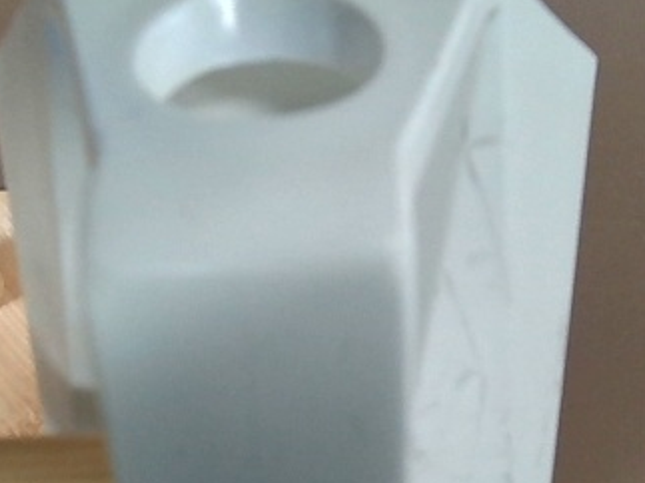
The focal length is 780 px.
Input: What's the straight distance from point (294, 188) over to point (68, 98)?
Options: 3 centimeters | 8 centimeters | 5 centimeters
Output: 3 centimeters
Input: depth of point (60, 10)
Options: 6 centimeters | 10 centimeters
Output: 10 centimeters
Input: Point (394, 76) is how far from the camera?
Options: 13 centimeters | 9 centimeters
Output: 9 centimeters
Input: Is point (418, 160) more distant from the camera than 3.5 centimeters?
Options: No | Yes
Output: Yes
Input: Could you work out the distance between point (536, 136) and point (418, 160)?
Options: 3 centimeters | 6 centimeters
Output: 3 centimeters
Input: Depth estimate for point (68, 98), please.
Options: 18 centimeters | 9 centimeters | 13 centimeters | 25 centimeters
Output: 9 centimeters
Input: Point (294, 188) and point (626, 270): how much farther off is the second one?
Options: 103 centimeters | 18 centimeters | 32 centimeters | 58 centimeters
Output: 32 centimeters
